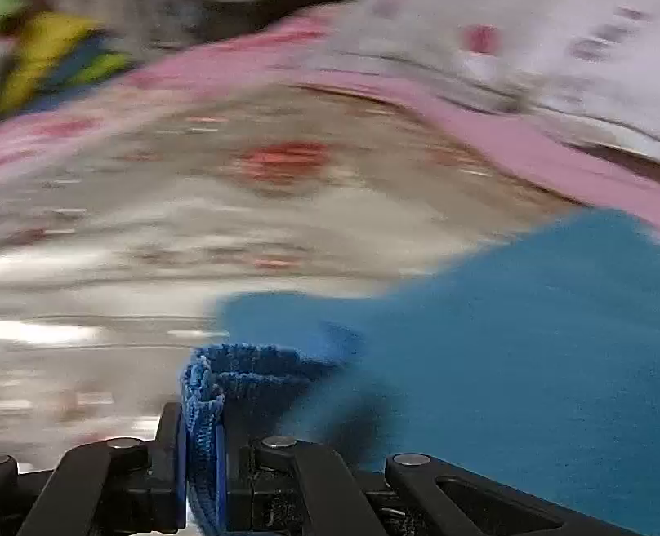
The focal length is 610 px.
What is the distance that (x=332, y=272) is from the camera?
439mm

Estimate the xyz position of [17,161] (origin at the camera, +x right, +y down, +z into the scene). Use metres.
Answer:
(-0.416, -0.147, 0.734)

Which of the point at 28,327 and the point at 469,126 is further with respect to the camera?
the point at 469,126

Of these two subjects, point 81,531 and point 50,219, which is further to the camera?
point 50,219

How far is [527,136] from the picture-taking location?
522 mm

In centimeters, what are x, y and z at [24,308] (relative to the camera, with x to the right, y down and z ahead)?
(-23.7, 3.3, 43.1)

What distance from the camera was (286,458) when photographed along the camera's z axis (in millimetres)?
96

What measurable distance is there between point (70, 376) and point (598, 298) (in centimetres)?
31.3

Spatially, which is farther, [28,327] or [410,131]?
[410,131]

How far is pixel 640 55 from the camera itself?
43.0 cm

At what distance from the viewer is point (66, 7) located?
5.455ft

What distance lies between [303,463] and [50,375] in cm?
33.0

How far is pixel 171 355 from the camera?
14.75 inches

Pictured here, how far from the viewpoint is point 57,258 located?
49.1 cm

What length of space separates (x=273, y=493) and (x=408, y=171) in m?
0.491

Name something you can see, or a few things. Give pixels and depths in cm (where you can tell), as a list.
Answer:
- teal cloth (611, 382): 20.3 cm
- sleeve cuff (207, 414)

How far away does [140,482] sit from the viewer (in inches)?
3.40

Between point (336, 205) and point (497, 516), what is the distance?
0.455 m
